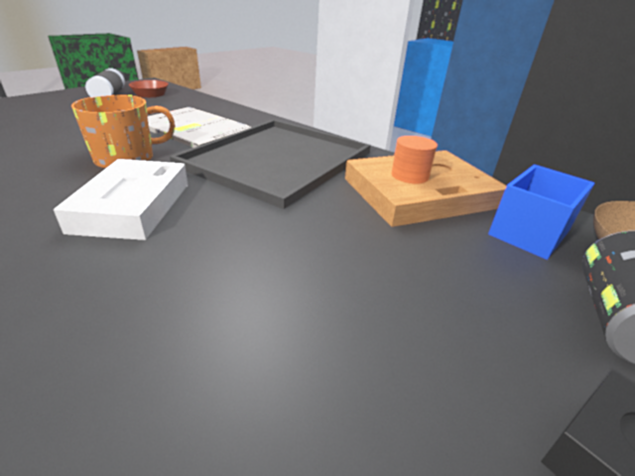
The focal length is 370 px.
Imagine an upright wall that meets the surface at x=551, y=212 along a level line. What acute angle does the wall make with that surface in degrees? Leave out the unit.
0

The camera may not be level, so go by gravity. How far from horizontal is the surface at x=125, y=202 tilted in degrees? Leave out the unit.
0

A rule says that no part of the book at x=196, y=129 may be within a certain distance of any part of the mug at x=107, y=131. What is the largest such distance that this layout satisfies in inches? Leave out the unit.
1.4

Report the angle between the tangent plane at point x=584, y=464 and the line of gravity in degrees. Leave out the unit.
0

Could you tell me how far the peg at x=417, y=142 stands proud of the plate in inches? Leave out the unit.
1.9

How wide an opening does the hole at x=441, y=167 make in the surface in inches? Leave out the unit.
1.3

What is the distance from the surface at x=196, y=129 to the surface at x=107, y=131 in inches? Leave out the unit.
7.6

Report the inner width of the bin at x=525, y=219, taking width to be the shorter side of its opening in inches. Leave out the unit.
2.4

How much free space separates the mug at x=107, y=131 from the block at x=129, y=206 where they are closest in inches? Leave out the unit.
1.7

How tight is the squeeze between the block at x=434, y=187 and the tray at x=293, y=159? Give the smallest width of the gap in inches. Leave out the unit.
0.7

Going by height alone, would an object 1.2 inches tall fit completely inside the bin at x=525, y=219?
yes

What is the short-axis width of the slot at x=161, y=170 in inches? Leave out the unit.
0.6

